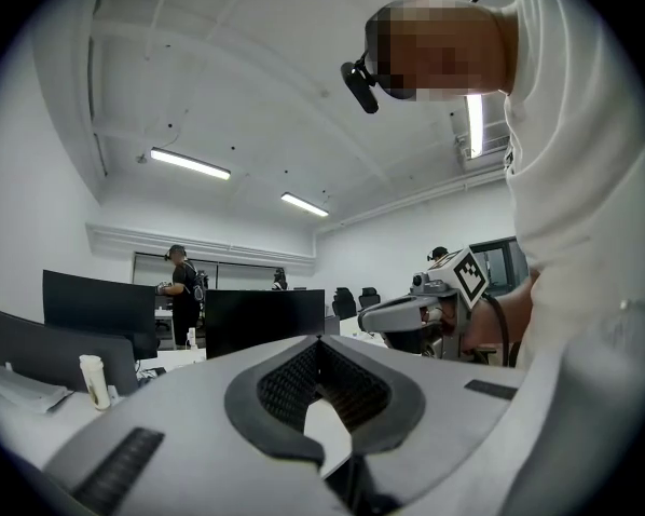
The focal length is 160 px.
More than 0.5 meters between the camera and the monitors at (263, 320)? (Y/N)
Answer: Y
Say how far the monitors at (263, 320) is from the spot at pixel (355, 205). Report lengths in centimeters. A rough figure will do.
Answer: Approx. 403 centimeters
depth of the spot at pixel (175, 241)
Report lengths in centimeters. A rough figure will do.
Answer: Approx. 239 centimeters
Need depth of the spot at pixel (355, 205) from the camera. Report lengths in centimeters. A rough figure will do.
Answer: Approx. 415 centimeters
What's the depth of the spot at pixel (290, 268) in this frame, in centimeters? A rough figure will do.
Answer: Approx. 453 centimeters
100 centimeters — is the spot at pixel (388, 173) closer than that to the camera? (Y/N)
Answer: N
